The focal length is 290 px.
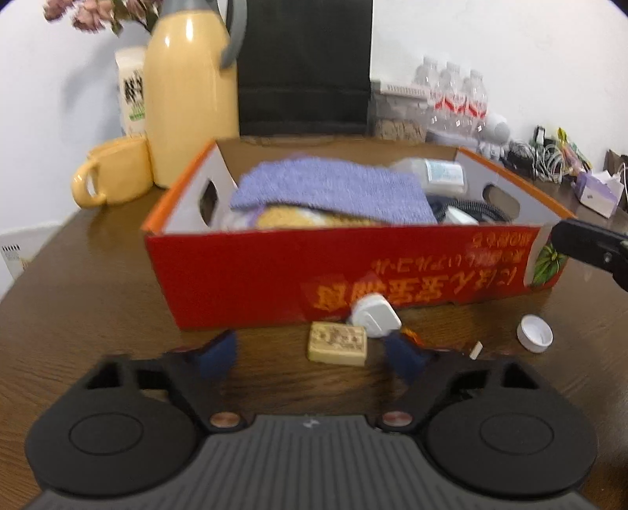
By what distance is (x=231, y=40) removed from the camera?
273 millimetres

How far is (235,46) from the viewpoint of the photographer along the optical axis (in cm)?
28.1

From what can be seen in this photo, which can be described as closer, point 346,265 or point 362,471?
point 362,471

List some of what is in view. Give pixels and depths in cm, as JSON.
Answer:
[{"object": "red box", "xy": [275, 278], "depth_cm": 15.3}, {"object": "small block", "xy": [338, 343], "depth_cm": 15.6}, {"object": "jug", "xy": [188, 90], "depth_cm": 30.0}, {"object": "cap", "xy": [535, 334], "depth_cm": 16.2}, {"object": "plug", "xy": [375, 314], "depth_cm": 16.4}]

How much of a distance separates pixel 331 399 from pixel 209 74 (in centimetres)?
37.7

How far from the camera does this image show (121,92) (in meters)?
0.335

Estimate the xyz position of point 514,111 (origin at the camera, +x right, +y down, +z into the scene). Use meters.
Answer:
(0.547, -0.409, 0.576)

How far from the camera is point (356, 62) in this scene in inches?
16.43

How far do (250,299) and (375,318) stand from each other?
72 millimetres

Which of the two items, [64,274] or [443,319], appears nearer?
[443,319]

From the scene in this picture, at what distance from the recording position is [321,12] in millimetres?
364

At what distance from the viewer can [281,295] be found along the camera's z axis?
162 mm

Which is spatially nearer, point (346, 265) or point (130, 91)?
point (346, 265)

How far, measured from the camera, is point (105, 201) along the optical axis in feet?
1.084

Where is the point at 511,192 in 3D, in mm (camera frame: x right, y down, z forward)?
(221, -77, 264)

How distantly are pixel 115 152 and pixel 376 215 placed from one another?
0.348 meters

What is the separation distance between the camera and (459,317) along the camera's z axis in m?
0.188

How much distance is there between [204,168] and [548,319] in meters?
0.330
